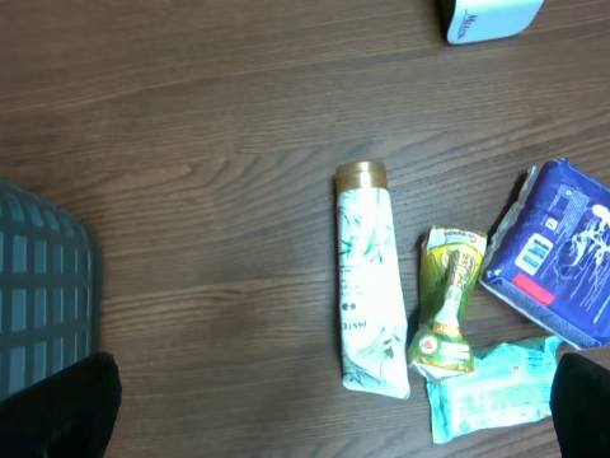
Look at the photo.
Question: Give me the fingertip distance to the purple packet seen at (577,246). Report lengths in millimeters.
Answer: Around 339 mm.

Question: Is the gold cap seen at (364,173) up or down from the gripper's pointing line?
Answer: Down.

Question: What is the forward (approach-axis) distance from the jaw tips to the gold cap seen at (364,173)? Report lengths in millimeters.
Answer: Around 290 mm.

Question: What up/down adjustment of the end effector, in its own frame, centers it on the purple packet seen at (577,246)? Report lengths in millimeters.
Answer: Down: 96 mm.

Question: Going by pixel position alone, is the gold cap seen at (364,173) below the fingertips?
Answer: No.

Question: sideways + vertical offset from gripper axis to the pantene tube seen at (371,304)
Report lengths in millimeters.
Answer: Right: 39 mm; down: 145 mm.

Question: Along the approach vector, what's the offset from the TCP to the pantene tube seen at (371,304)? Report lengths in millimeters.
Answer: Around 225 mm.

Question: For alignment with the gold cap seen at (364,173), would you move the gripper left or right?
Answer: Right.

